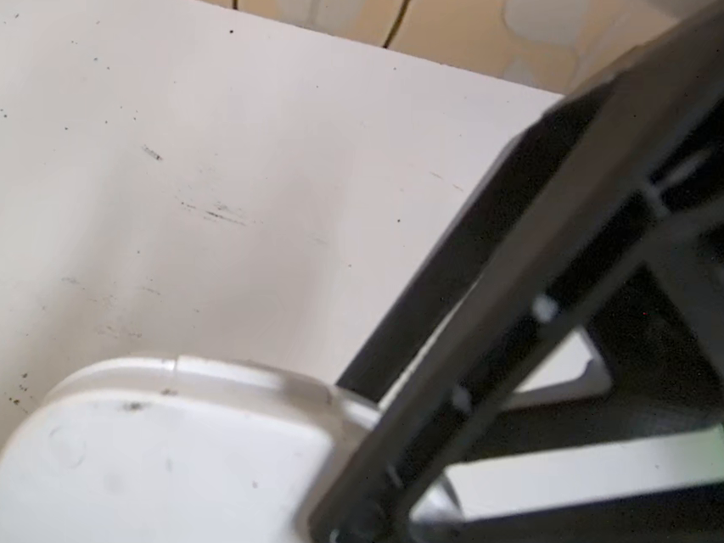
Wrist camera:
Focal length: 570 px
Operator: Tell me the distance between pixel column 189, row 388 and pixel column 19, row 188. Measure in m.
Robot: Approximately 0.245m.
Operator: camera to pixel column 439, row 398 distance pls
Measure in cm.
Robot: 8.7cm or so.
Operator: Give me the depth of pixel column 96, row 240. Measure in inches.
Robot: Pixel column 96, row 240 sits about 10.7in away.
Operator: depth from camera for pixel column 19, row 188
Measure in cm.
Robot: Around 27.3cm.
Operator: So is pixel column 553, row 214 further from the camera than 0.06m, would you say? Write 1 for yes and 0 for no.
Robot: 1
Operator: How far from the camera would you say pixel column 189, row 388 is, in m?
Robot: About 0.092m from the camera.
